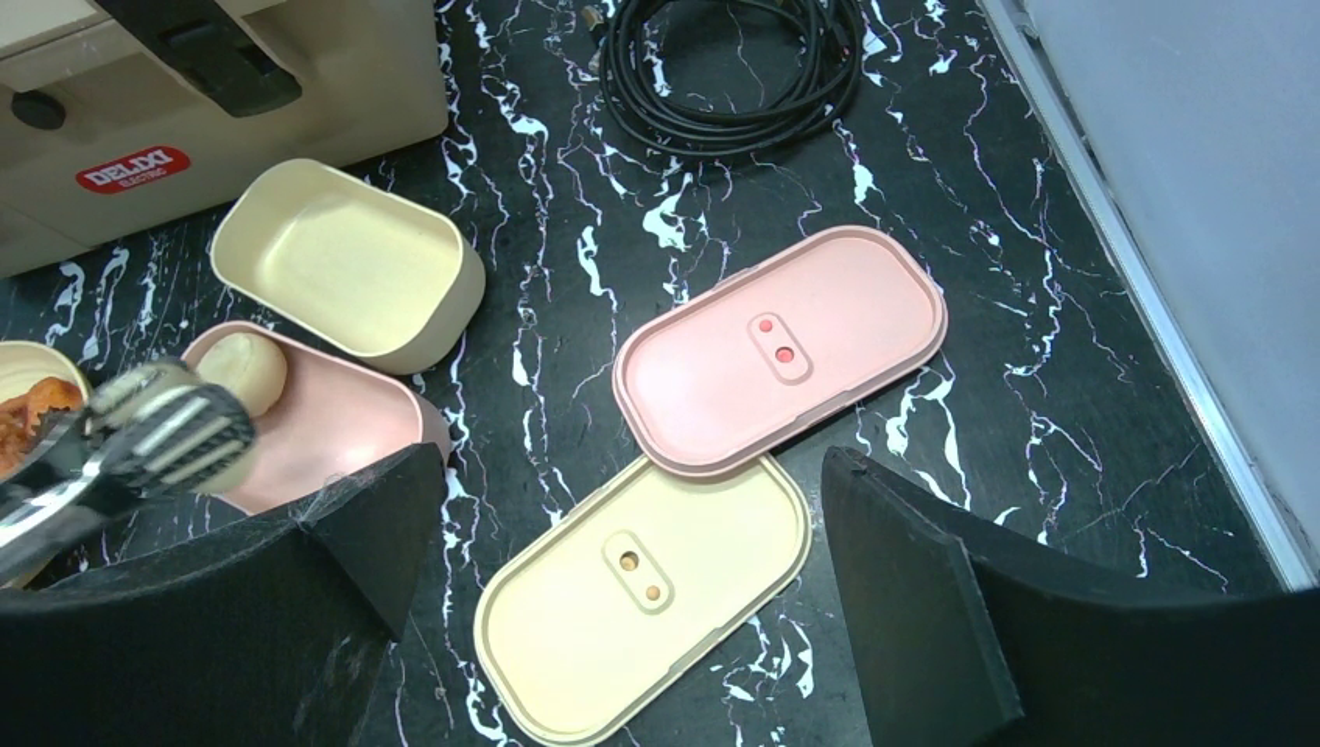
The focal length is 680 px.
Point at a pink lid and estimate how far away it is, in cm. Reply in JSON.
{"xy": [822, 322], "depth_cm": 38.5}
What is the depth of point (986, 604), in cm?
7.5
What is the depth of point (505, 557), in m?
0.38
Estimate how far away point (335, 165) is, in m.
0.50
